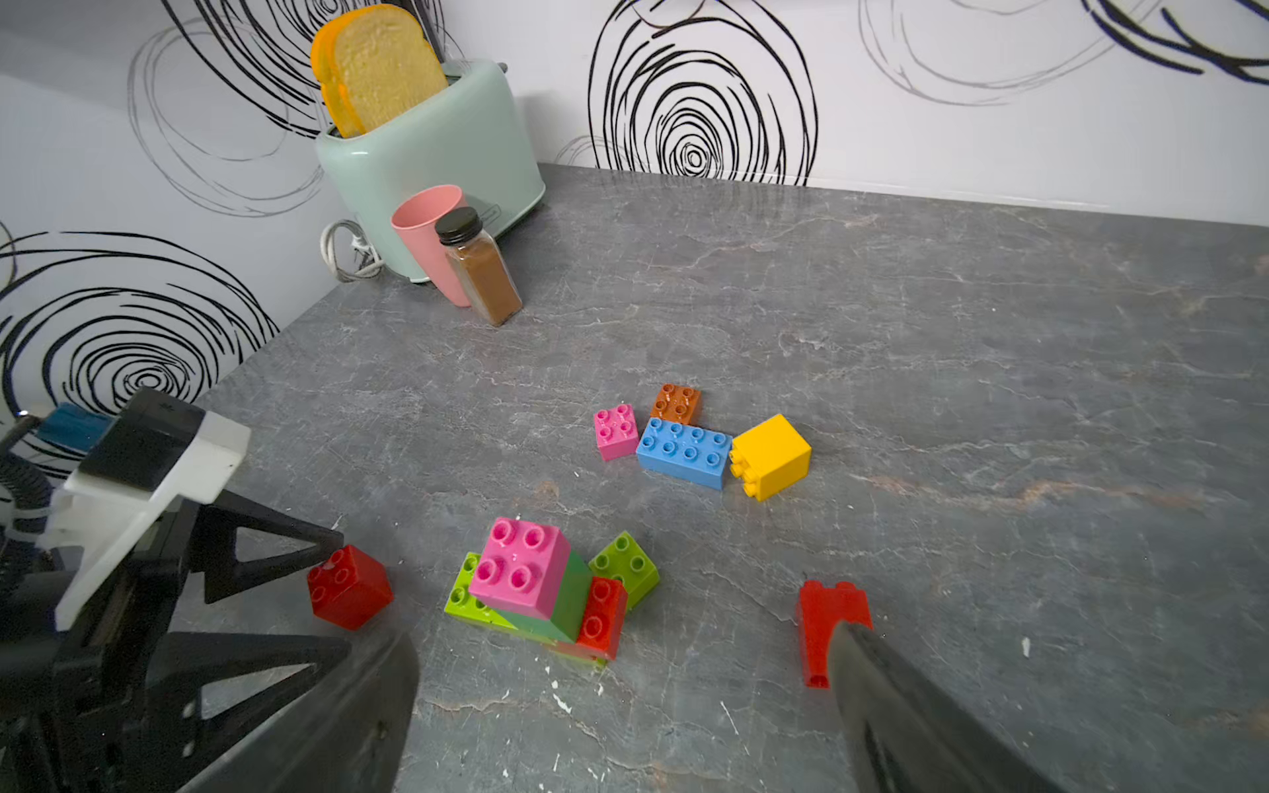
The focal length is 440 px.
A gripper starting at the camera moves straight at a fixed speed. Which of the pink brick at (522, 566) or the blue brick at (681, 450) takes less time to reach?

The pink brick.

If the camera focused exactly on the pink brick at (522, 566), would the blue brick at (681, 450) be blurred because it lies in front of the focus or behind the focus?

Behind the focus.

